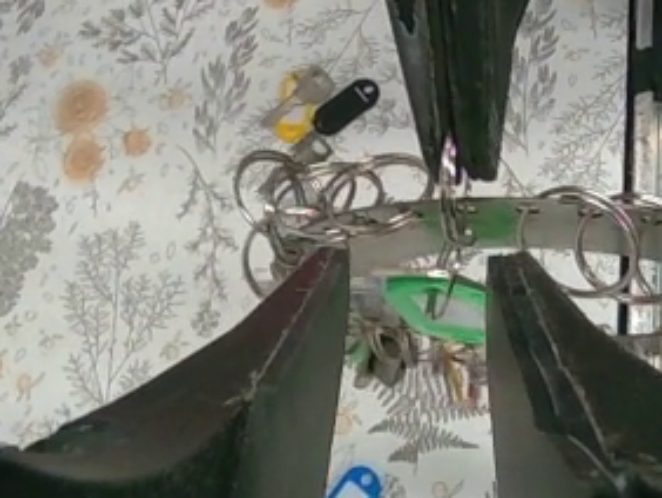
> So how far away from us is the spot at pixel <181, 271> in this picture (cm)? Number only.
58.3
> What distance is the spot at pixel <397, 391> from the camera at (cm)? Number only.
52.3
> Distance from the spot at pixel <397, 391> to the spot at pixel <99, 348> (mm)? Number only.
188
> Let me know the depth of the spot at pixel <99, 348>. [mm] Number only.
582
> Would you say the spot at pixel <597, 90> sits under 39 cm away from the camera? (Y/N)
N
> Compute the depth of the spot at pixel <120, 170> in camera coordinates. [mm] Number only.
617
